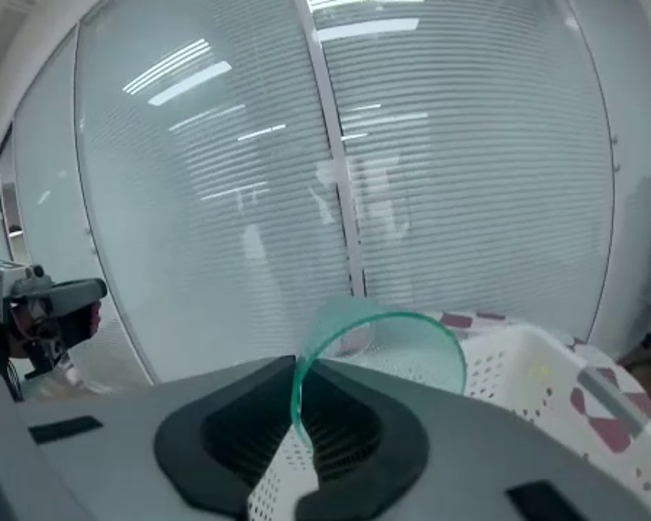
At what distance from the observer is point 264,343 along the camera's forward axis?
0.760m

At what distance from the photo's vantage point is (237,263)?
0.679 m

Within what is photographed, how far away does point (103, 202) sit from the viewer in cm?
64.2

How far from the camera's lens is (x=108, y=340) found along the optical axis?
2.840 ft

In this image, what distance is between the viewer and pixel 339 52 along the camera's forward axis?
0.460 meters

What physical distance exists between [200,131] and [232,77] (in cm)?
19.3

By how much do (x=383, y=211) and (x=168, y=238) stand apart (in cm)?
72.8

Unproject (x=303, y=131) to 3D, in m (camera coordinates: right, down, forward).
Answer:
(-0.055, -0.354, 0.544)

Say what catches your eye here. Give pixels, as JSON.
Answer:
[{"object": "basket", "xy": [569, 394]}]

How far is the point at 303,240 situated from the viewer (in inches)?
25.17

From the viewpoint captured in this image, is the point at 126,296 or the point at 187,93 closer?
the point at 187,93

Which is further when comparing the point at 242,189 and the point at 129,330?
the point at 129,330

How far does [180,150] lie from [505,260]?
1093mm

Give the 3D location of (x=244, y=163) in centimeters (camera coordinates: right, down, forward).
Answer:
(-23.5, -28.7, 58.2)

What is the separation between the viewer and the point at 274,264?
67.0 cm

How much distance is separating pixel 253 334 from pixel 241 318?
7.5 cm

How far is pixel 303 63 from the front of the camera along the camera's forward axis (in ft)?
1.571
